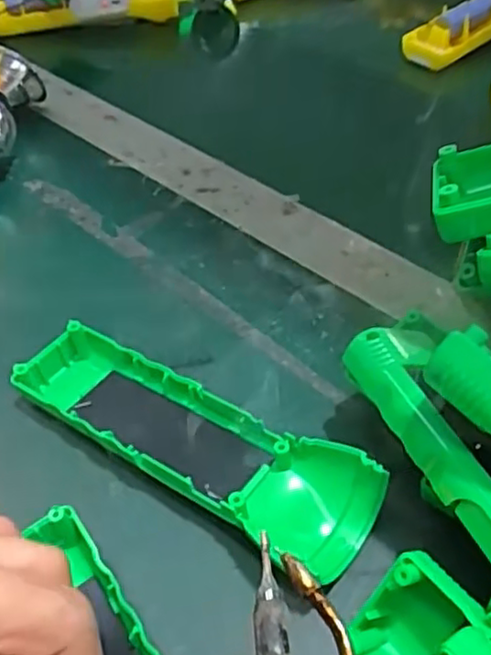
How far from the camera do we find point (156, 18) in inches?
23.74

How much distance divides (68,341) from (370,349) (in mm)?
145

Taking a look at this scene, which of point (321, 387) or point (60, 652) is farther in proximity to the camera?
point (321, 387)

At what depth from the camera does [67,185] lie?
0.435 metres

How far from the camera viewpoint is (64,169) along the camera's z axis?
1.465ft

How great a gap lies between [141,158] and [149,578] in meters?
0.280

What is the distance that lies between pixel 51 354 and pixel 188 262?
9.6cm

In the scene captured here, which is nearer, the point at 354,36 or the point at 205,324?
the point at 205,324

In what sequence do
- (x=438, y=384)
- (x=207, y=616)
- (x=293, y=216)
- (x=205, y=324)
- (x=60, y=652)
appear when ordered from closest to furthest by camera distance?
(x=60, y=652) → (x=438, y=384) → (x=207, y=616) → (x=205, y=324) → (x=293, y=216)

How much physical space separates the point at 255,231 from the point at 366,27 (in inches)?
15.66

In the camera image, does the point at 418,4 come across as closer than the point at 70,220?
No

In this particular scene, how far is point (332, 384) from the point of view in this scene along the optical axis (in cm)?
31.0

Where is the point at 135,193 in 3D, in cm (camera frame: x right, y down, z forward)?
(-6.7, -8.1, 42.2)

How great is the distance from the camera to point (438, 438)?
0.224 m

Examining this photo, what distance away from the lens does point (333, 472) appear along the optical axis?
25.8 centimetres

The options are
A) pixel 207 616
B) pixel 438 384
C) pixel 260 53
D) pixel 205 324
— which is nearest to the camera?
pixel 438 384

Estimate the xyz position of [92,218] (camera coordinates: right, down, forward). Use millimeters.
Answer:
(-89, -63, 408)

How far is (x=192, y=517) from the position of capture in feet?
0.876

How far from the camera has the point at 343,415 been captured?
0.301 m

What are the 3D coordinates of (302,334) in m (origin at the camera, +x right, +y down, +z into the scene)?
(0.028, 0.004, 0.333)

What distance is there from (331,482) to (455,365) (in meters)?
0.083

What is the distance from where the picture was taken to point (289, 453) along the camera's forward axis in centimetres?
26.4

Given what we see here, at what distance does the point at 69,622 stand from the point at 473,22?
0.522 meters
